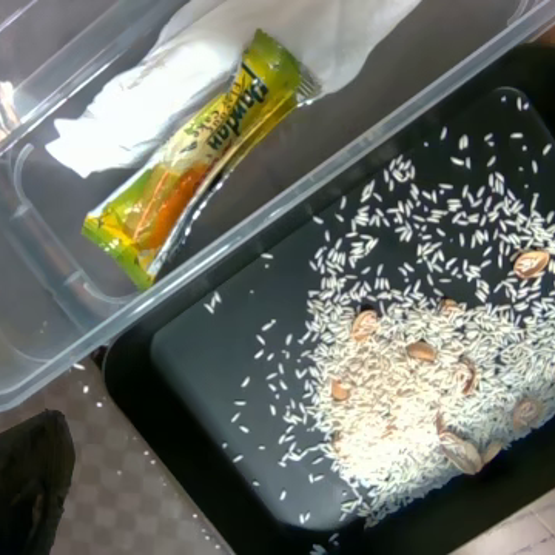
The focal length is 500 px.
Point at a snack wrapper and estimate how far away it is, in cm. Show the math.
Location: (136, 224)
Endpoints: (113, 256), (295, 60)
Size in the image = √((295 − 113)² + (256 − 60)²) = 267 px
Real size ≈ 13.3 cm
Distance from the camera = focal length × real size / size in the image = 500 × 13.3 / 267 = 24.9 cm
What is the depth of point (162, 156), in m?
0.239
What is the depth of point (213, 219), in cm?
26.9
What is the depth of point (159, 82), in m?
0.238
